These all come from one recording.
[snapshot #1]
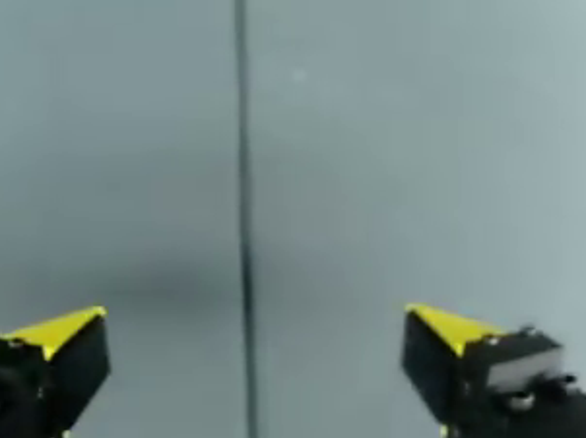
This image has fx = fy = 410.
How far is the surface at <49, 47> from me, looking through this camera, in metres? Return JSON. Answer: {"value_m": 0.195}
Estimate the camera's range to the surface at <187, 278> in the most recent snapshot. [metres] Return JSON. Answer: {"value_m": 0.219}
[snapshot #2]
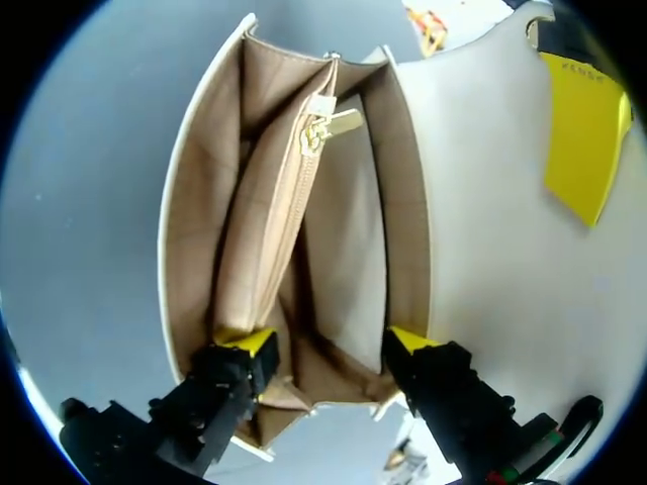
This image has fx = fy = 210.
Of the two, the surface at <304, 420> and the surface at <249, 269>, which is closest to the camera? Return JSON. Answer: {"value": "surface at <249, 269>"}
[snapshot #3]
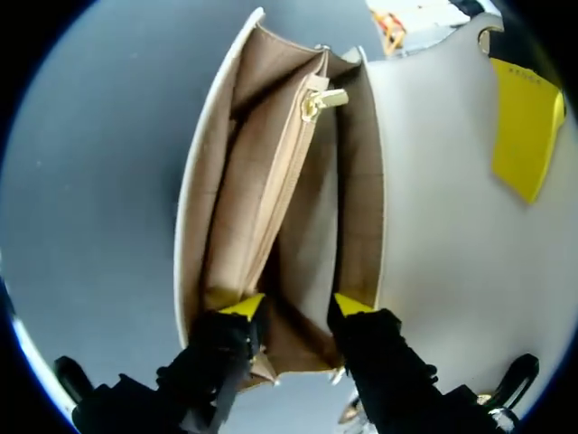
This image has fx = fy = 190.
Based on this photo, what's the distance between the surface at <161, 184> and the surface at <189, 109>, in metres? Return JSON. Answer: {"value_m": 0.069}
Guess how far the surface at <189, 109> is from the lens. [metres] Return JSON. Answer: {"value_m": 0.124}
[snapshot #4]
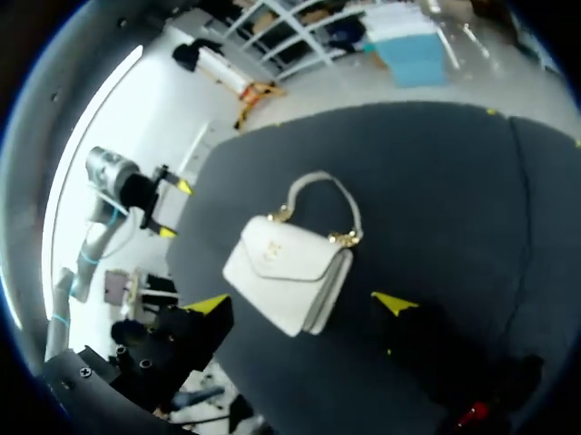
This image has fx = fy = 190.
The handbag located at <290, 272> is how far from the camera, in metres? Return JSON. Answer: {"value_m": 0.243}
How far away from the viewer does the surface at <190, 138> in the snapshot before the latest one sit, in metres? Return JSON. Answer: {"value_m": 0.132}
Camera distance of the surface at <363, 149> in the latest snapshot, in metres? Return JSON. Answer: {"value_m": 0.317}
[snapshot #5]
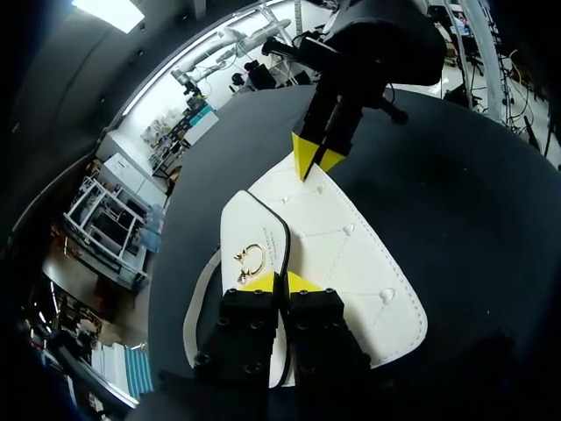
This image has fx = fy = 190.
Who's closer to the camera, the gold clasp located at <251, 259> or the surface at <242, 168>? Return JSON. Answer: {"value": "gold clasp located at <251, 259>"}
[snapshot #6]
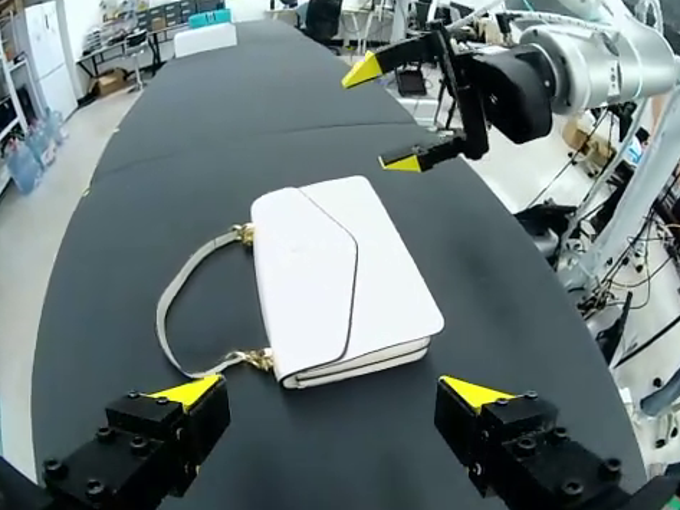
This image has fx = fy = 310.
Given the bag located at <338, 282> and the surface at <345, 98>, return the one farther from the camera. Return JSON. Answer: {"value": "surface at <345, 98>"}
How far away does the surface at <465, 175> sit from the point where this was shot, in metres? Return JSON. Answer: {"value_m": 0.477}
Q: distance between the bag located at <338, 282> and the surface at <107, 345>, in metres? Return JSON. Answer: {"value_m": 0.258}
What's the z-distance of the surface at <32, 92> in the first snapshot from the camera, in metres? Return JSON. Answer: {"value_m": 0.194}
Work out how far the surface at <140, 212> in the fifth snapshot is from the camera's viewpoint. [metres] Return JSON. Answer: {"value_m": 3.460}
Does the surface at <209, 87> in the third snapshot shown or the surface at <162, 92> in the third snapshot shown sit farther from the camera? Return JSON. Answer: {"value": "surface at <209, 87> in the third snapshot shown"}
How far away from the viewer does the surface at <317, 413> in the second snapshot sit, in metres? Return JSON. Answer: {"value_m": 0.243}
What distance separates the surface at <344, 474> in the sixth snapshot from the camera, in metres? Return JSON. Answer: {"value_m": 0.198}
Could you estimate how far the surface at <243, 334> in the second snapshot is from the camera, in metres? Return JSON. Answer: {"value_m": 0.095}
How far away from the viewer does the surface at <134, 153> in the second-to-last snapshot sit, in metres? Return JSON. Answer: {"value_m": 4.057}
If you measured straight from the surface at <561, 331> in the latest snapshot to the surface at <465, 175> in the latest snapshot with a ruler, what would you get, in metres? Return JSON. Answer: {"value_m": 0.296}
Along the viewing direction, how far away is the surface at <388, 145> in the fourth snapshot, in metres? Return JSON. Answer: {"value_m": 0.286}
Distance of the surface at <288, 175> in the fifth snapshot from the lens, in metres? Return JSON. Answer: {"value_m": 0.178}
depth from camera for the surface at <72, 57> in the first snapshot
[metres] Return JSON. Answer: {"value_m": 0.199}
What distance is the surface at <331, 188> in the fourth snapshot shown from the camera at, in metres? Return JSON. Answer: {"value_m": 0.331}
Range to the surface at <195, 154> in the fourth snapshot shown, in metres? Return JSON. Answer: {"value_m": 2.211}
